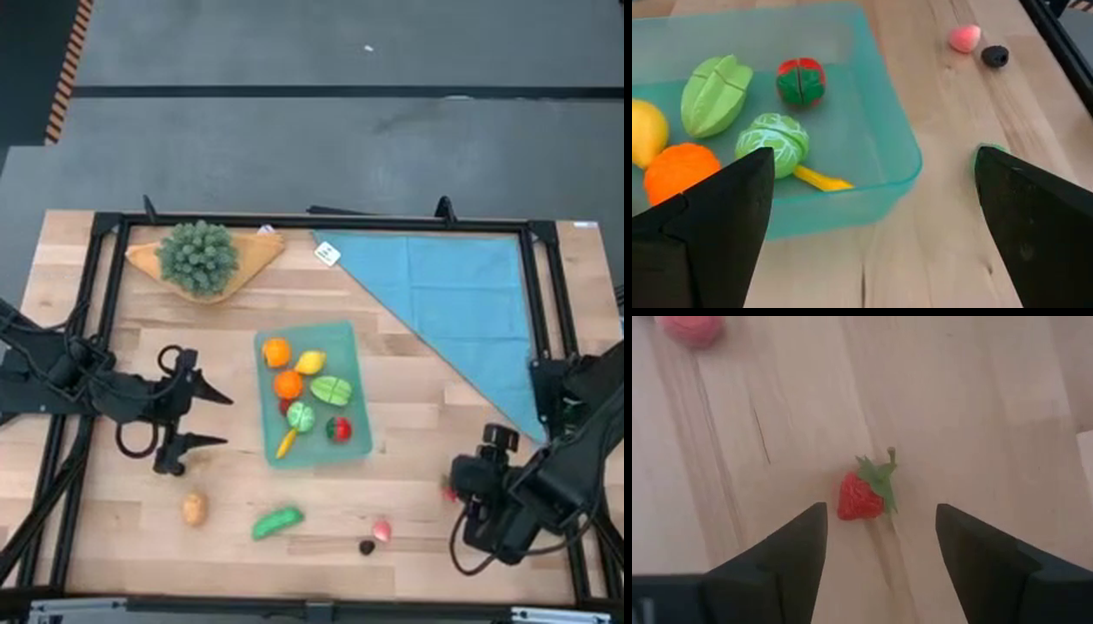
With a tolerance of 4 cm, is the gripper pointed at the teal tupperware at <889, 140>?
No.
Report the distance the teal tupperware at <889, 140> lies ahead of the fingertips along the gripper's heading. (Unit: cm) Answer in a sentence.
The forward distance from the fingertips along the approach axis to the teal tupperware at <889, 140> is 16 cm.
